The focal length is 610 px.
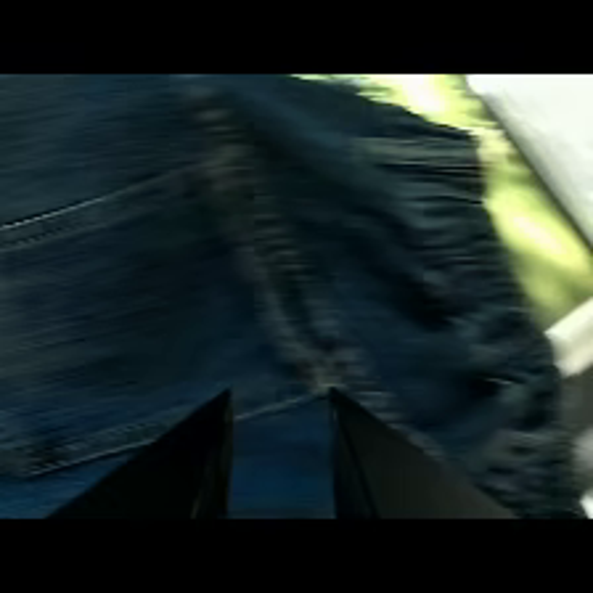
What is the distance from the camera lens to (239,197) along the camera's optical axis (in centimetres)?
28.8

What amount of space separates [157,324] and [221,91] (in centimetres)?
11.3

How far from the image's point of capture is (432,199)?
0.965 ft

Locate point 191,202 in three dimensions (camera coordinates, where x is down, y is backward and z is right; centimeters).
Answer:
(-6.0, -28.7, -3.1)

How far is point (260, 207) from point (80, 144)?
0.089m

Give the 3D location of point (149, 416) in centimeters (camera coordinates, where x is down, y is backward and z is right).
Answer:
(4.2, -28.7, -5.1)

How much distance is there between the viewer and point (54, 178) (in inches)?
11.20

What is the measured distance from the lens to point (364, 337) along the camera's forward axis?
29.7 centimetres

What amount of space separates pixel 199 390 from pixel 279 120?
0.133 m

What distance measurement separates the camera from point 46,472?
0.285m

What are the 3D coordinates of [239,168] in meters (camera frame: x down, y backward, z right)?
(-0.076, -0.287, -0.009)

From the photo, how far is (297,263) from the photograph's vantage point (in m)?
0.294

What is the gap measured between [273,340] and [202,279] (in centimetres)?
4.5

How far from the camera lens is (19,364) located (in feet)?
0.933

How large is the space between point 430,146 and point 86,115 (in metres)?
0.164

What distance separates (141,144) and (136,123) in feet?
0.033

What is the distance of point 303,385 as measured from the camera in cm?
28.5

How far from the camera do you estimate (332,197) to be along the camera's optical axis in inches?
11.61
